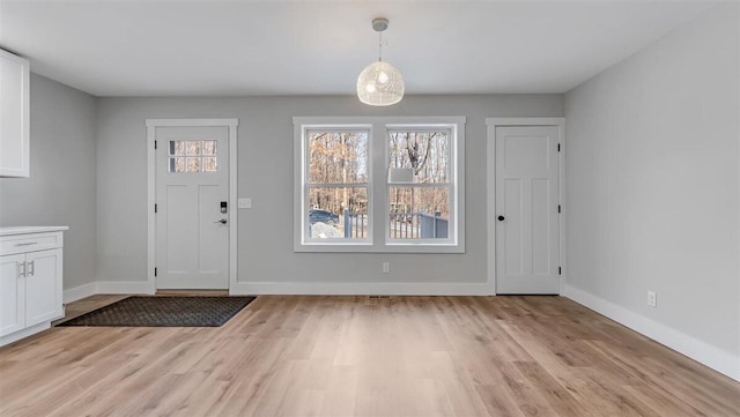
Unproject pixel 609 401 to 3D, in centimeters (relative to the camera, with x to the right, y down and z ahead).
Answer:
(137, 110, 208)

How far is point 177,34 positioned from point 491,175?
360cm

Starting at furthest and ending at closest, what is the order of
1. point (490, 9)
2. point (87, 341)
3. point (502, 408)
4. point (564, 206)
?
point (564, 206)
point (87, 341)
point (490, 9)
point (502, 408)

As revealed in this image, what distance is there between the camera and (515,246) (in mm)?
4547

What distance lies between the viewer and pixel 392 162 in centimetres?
469

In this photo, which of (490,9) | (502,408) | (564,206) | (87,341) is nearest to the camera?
(502,408)

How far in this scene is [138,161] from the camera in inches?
183

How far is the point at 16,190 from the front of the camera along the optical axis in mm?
3615

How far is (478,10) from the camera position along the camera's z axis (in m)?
2.55

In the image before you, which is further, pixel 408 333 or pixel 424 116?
pixel 424 116

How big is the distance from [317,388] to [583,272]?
11.0 ft

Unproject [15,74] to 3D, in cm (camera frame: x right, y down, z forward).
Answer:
(-317, -120, 325)

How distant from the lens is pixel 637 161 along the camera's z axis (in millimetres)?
3262

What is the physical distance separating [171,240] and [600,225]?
5.03 meters

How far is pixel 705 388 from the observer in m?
2.23

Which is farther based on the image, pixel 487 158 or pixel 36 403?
pixel 487 158

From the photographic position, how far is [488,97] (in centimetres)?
454

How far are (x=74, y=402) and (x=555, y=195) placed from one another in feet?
15.9

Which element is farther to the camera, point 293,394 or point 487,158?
point 487,158

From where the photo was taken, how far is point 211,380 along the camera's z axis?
7.64 ft

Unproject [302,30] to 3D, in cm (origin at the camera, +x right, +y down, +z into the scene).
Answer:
(-53, -139, 285)

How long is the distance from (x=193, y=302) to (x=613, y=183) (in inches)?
184

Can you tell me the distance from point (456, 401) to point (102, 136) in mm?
5105
